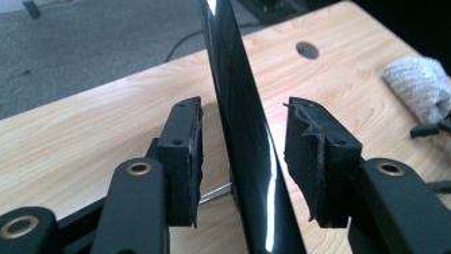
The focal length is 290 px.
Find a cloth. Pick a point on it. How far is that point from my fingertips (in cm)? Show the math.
Where the fingertips would meet: at (242, 122), depth ~ 11.2 cm
Cloth: at (419, 83), depth ~ 49.7 cm
Forward = object depth - fingertip depth = 49.7 - 11.2 = 38.5 cm
Right of the fingertips ~ 33.8 cm
Down from the fingertips ~ -6.1 cm
Straight-line distance = sqrt(forward**2 + right**2 + down**2) = sqrt(38.5**2 + 33.8**2 + (-6.1)**2) = 51.6 cm
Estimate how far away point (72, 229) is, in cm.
6.6
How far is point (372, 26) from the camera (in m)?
0.665
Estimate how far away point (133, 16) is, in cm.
148.4
